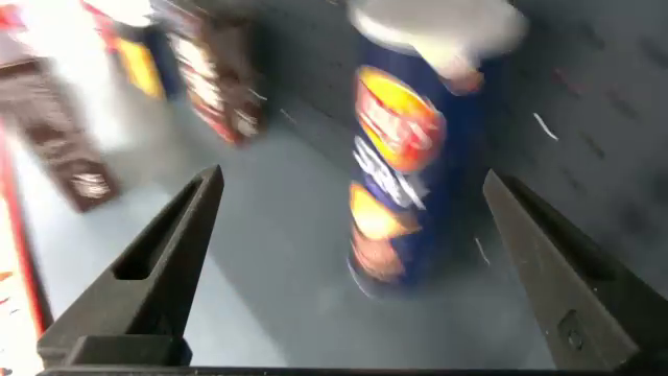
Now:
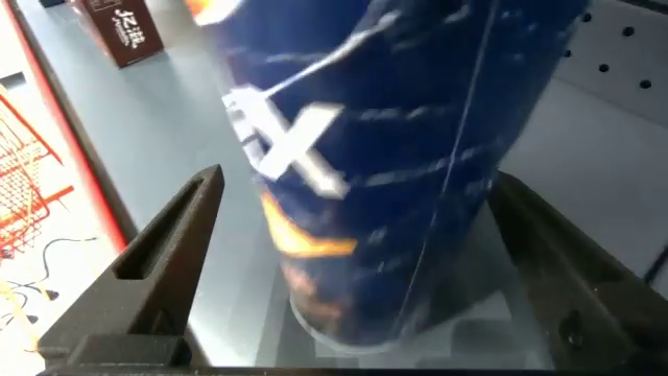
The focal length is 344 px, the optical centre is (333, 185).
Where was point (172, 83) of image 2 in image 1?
[125, 222]
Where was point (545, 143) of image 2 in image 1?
[419, 288]
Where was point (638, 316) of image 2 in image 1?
on the gripper
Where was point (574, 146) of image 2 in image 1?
[440, 291]
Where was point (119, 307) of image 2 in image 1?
on the gripper
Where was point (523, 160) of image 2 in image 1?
[399, 305]
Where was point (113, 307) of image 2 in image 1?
on the gripper
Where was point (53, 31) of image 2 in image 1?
[27, 164]
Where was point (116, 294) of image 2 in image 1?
on the gripper
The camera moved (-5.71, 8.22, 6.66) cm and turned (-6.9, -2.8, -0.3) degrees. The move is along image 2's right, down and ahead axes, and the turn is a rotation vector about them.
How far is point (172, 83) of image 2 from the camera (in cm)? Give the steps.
Same point in image 1: (125, 222)
Lens distortion: small
With the camera's turn undone = (125, 222) rotated by (6.9, 2.8, 0.3) degrees = (148, 179)
Disparity in y = 179 - 83 = 96 px
Pixels from centre = 179 - 185 = -6 px
Depth = (focal length * move down - pixels from centre * move ahead) / disparity = (344 * 8.22 - (-6) * 6.66) / 96 = (2827.68 - (-39.96)) / 96 = 2867.64 / 96 = 29.9 cm
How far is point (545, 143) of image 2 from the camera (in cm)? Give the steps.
Same point in image 1: (419, 288)
Lens distortion: small
With the camera's turn undone = (419, 288) rotated by (6.9, 2.8, 0.3) degrees = (434, 246)
Disparity in x = 434 - 545 = -111 px
Pixels from centre = 434 - 333 = 101 px
Depth = (focal length * move right - pixels from centre * move ahead) / disparity = (344 * (-5.71) - 101 * 6.66) / (-111) = (-1964.24 - 672.66) / (-111) = -2636.9 / (-111) = 23.8 cm
